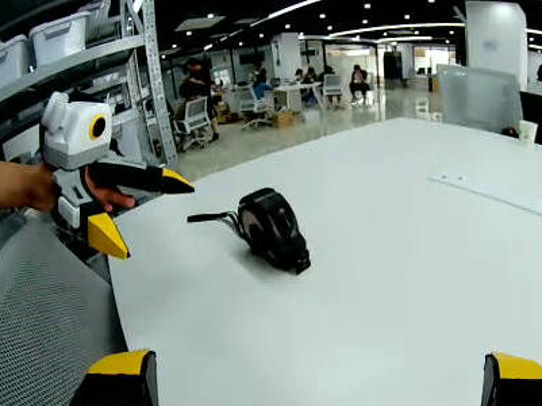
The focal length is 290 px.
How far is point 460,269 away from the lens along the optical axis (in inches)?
10.28

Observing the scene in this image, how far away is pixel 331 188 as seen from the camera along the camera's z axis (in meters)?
0.51

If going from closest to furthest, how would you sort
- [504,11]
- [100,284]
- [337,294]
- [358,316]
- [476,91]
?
[358,316], [337,294], [100,284], [476,91], [504,11]

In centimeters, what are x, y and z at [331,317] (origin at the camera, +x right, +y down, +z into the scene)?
(5.6, 10.9, 25.4)

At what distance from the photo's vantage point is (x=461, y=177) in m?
0.46

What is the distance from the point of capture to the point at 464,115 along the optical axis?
1.00 meters

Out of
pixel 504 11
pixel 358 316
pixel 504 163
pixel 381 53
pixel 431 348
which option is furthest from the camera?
pixel 381 53

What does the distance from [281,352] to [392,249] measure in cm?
18.5

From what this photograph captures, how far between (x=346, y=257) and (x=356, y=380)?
0.539 ft

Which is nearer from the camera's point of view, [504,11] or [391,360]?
[391,360]

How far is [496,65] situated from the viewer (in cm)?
293.2

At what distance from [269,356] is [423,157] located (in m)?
0.56

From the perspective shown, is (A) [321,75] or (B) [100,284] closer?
(B) [100,284]

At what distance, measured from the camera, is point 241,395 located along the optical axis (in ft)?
0.64

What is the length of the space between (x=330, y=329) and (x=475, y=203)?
321 millimetres

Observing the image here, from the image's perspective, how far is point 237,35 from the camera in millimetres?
5319

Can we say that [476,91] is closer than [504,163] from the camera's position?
No

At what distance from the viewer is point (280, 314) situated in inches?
10.72

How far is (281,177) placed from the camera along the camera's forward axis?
610mm

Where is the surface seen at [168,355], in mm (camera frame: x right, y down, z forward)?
(-110, 149, 248)

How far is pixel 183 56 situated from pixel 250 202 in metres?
6.16

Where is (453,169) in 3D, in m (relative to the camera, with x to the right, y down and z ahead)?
(0.368, -0.073, 0.496)

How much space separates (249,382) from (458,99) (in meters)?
1.31
